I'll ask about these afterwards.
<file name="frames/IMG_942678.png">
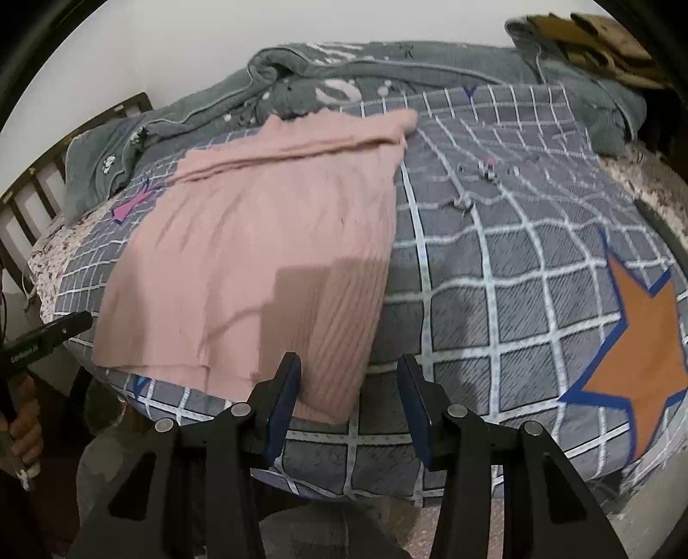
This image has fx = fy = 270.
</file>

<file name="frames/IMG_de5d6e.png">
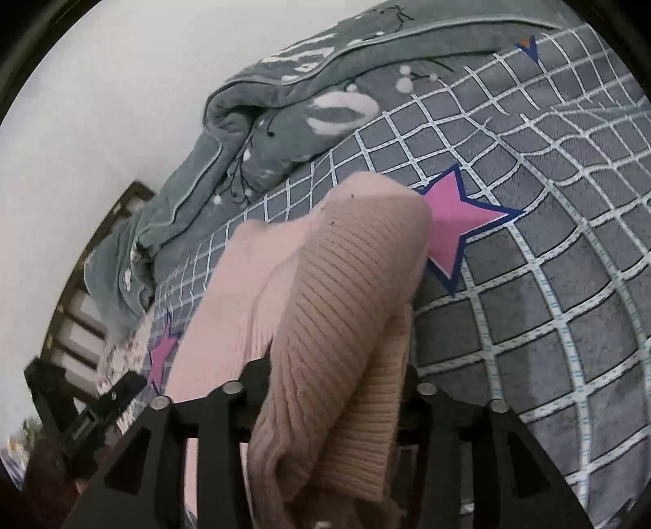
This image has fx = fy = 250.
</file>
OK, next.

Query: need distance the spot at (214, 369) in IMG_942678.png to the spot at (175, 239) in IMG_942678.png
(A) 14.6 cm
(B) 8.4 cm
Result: (A)
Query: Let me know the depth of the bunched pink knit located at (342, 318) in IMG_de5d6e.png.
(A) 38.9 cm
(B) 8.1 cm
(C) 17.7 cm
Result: (B)
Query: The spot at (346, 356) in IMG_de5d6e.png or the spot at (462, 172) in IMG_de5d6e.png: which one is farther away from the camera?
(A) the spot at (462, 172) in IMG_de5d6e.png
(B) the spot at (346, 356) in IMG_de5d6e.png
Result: (A)
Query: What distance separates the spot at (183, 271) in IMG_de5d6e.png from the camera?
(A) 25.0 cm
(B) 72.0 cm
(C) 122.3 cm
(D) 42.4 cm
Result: (D)
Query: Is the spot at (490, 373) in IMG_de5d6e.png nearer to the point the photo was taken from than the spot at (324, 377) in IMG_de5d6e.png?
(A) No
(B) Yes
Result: (A)
